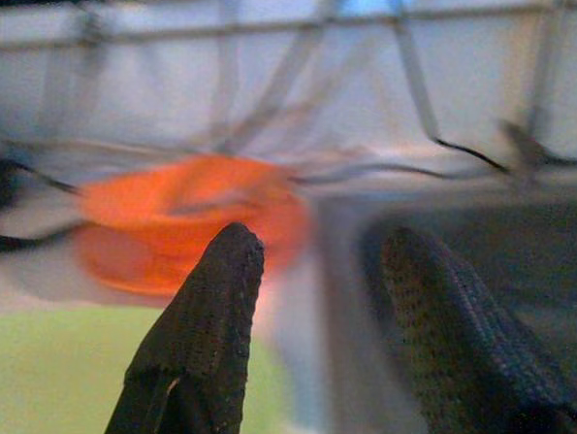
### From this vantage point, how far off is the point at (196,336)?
About 6.3 centimeters

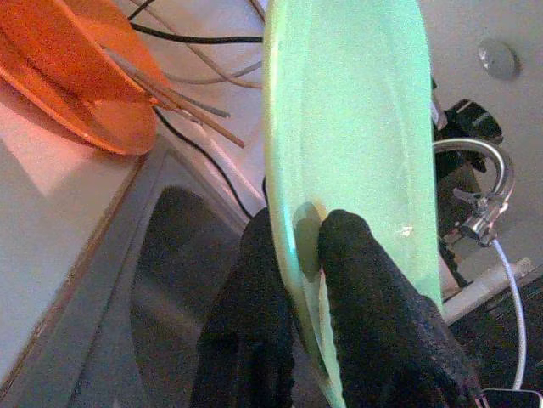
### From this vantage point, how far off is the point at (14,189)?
About 17.2 centimeters

